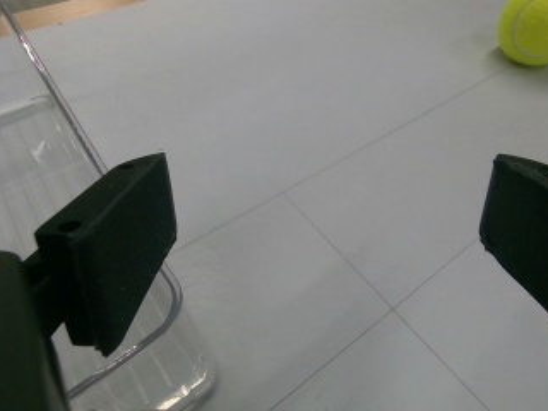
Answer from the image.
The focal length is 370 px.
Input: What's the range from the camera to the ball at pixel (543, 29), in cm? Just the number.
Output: 26.3
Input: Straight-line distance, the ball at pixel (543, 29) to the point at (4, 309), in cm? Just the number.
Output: 35.2
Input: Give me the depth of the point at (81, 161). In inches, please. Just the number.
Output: 9.7
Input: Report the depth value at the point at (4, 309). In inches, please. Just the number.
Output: 2.3
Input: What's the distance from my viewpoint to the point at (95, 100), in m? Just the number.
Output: 0.286
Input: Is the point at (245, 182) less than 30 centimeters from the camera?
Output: yes
